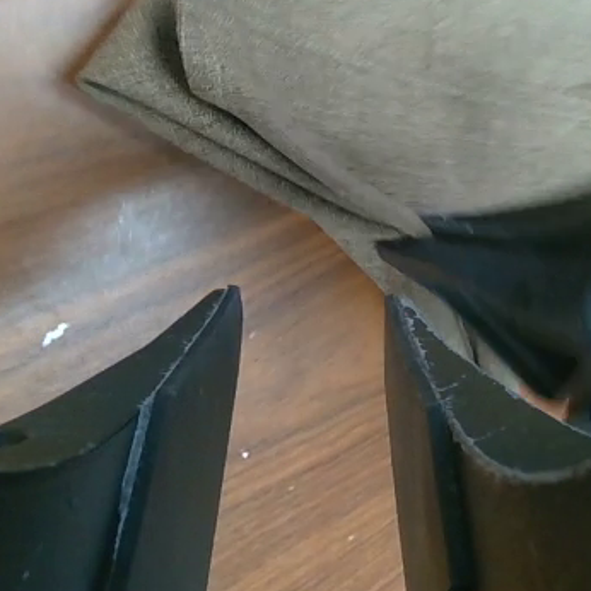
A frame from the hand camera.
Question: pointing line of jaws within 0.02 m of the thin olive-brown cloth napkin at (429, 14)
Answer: nope

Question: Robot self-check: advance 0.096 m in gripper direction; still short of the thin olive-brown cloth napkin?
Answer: yep

